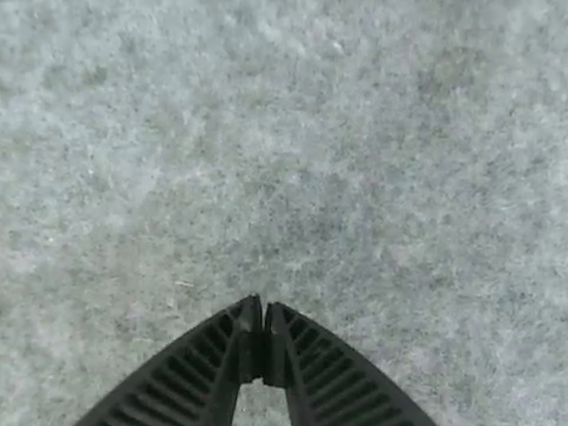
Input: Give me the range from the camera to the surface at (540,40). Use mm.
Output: 153 mm.
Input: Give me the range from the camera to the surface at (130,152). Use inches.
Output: 5.6 in.
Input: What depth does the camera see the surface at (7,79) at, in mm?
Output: 138 mm.
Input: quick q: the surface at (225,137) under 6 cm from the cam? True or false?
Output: False.
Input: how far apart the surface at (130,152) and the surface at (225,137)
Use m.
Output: 0.025 m.
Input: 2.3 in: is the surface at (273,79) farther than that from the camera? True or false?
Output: True.
